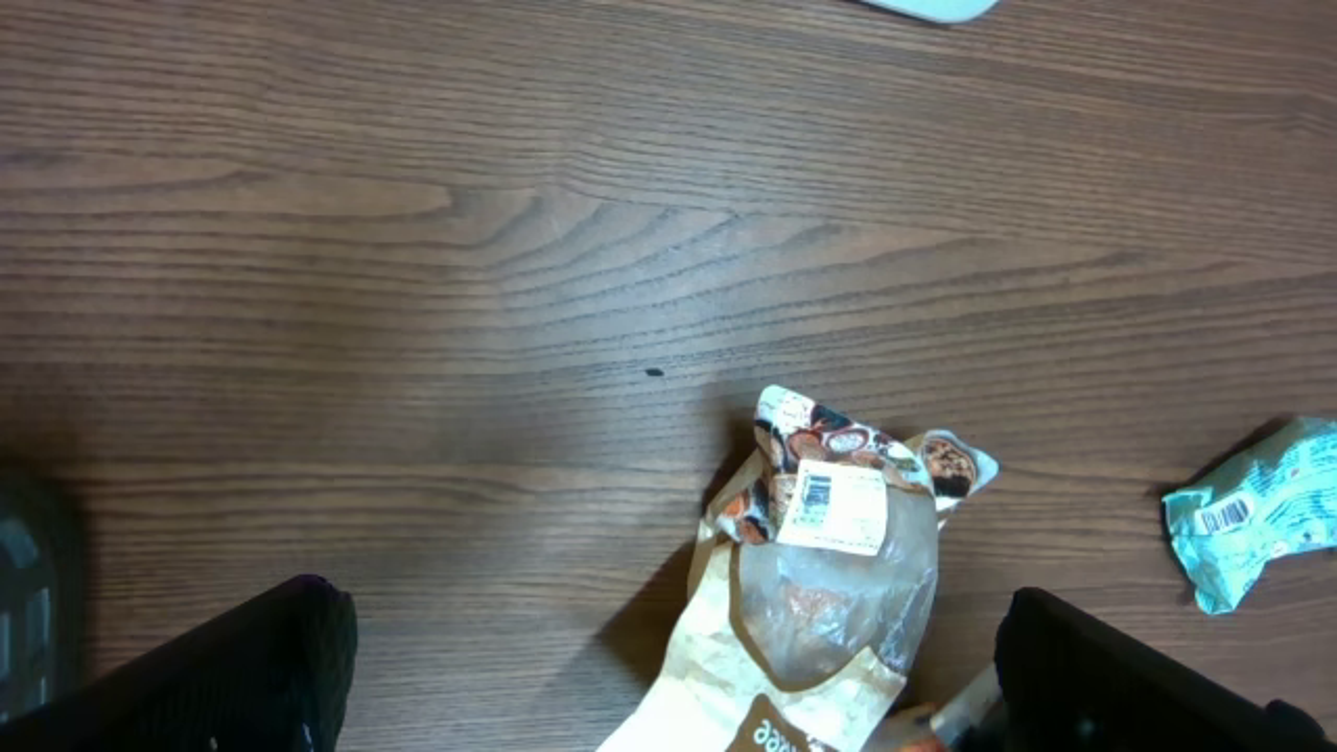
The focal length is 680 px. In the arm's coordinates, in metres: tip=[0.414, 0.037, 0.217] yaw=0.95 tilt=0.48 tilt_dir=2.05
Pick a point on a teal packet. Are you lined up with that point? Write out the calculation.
Teal packet: pixel (1256, 514)
Going straight down, the gripper lands at: (556, 433)
Error right in the image ≈ 0.385 m
Error up in the image ≈ -0.049 m
Image right, in the arm's axes = (cos(yaw), sin(yaw)) = (cos(0.95), sin(0.95)) = (0.582, 0.813)
Image up, in the arm's axes = (-sin(yaw), cos(yaw)) = (-0.813, 0.582)
Move = error right · image right + error up · image up = 0.385 · (0.582, 0.813) + (-0.049) · (-0.813, 0.582) = (0.264, 0.284) m
Target = tip + move = (0.414, 0.037) + (0.264, 0.284) = (0.678, 0.321) m
Distance to move = √(0.264² + 0.284²) = 0.388 m
Lined up (within 0.02 m)? 0.388 ≥ 0.02, so no
